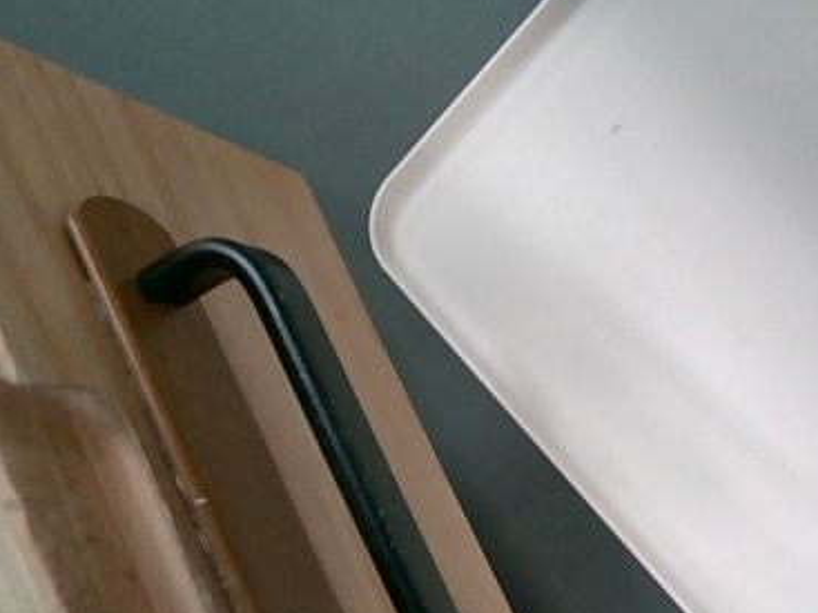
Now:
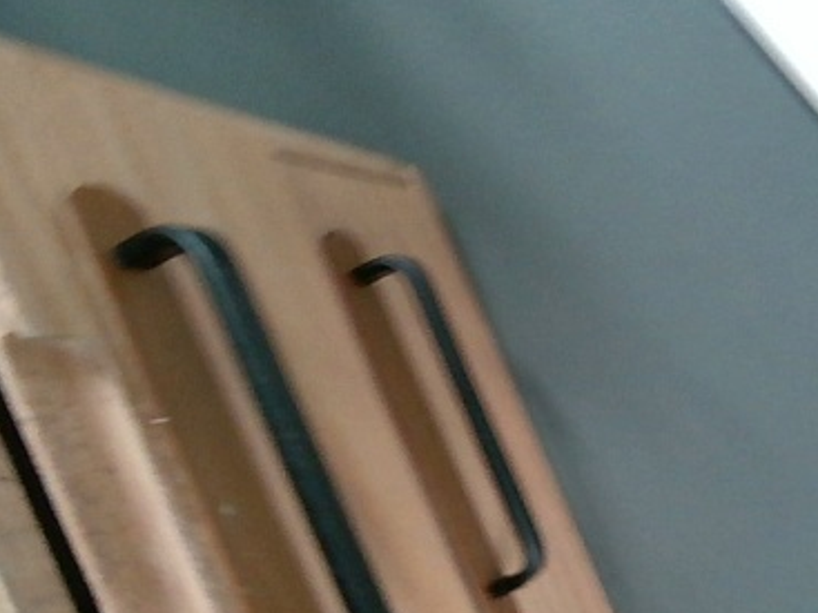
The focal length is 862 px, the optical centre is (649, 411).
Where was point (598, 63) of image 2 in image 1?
hidden
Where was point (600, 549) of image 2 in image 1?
out of view
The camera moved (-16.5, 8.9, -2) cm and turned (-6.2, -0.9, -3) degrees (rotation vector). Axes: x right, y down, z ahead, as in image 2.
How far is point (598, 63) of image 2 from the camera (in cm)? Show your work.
In image 1: hidden, so can't triangulate
Estimated depth ≈ 49.6 cm
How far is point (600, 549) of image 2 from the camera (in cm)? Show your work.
In image 1: out of view, so can't triangulate
Estimated depth ≈ 53.1 cm
